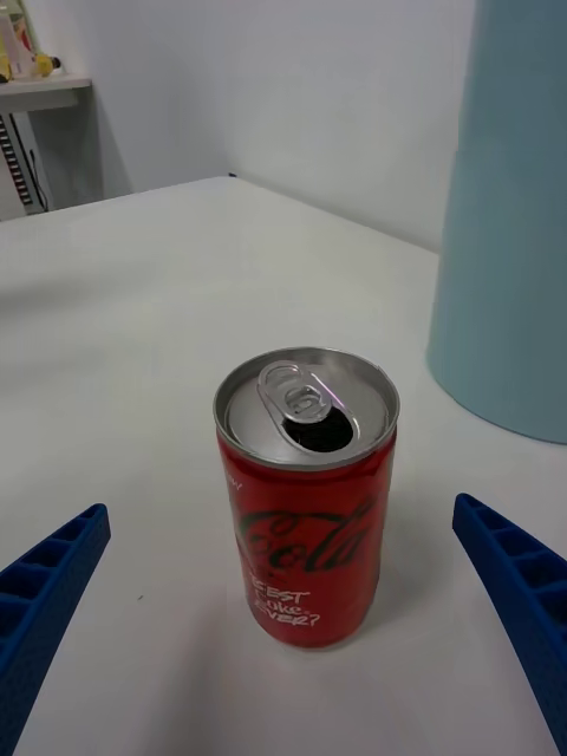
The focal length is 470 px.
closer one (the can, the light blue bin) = the can
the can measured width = 47 mm
